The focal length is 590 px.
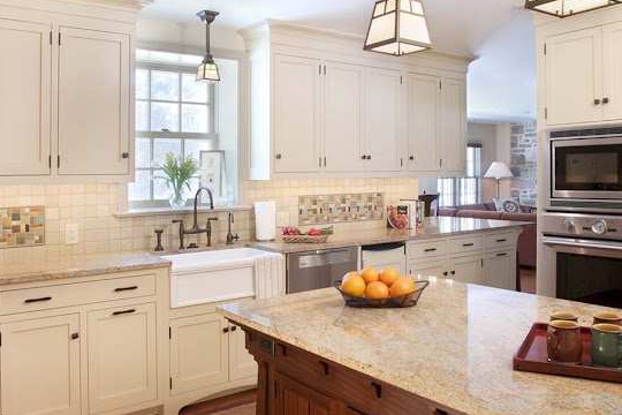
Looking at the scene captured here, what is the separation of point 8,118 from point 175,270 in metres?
1.21

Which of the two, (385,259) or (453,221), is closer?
(385,259)

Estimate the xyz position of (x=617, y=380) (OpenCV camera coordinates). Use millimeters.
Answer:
(733, 414, 1383)

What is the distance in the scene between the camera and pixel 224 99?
4.37 meters

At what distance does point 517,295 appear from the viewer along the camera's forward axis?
236 centimetres

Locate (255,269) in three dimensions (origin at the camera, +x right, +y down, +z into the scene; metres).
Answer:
(-0.35, 0.39, 3.68)

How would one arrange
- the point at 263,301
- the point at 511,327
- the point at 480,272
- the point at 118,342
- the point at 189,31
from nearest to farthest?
the point at 511,327 < the point at 263,301 < the point at 118,342 < the point at 189,31 < the point at 480,272

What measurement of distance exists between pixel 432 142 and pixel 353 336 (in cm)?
364

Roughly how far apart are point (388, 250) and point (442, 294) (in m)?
1.95

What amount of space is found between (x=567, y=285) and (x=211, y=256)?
231cm

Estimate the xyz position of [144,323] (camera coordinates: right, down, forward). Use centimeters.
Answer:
(-92, 64, 329)

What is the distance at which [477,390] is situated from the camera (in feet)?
4.44

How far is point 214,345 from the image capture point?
11.7 feet

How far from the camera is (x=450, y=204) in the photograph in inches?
480

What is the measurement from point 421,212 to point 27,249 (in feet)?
10.4

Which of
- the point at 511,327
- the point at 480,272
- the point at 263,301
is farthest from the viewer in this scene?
the point at 480,272

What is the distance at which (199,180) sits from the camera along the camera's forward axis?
4.29m

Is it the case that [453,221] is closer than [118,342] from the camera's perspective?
No

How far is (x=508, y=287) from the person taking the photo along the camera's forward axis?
17.5ft

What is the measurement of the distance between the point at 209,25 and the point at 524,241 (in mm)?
6370

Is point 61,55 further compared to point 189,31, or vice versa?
point 189,31

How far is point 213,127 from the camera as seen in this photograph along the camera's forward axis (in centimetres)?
440

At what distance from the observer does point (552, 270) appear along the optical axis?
3665 mm
